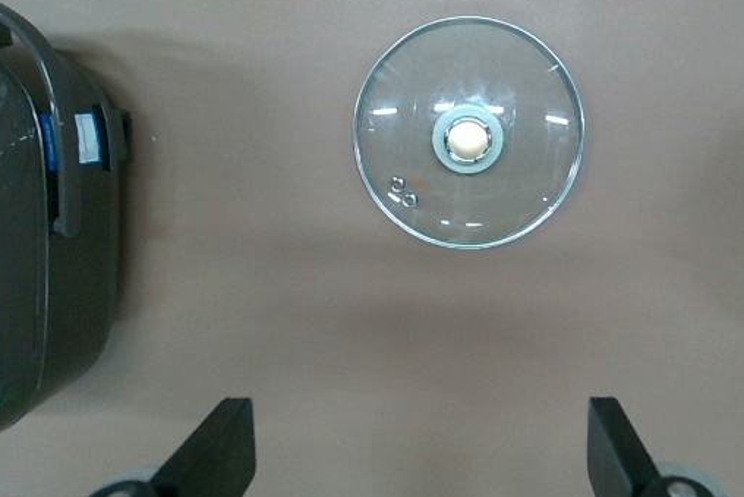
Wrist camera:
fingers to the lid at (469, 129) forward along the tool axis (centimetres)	42.0
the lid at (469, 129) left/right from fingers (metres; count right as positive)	+0.020
